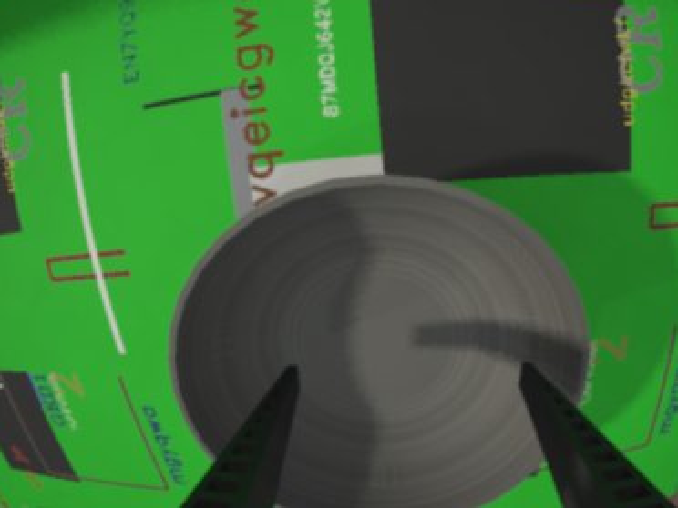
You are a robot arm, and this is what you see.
### The surface at <314, 168> — depth?
(A) 18 cm
(B) 80 cm
(C) 38 cm
A

### I'm wondering how far the surface at <416, 374> is from the bowl at <380, 346>.
(A) 5 cm
(B) 2 cm
B

### Please tell me the depth of the bowl at <380, 346> as seen from the camera.
(A) 20 cm
(B) 31 cm
(C) 13 cm
A

### Find the depth of the surface at <416, 374>.
(A) 21 cm
(B) 45 cm
A

### Does the surface at <432, 208> lie farther from the camera than the surface at <170, 130>?
(A) No
(B) Yes
A

### I want the one farther from the camera, the surface at <626, 60> or the surface at <465, 439>.
(A) the surface at <626, 60>
(B) the surface at <465, 439>
B

### Estimate the distance from the camera to the surface at <175, 173>.
(A) 32 cm
(B) 19 cm
B

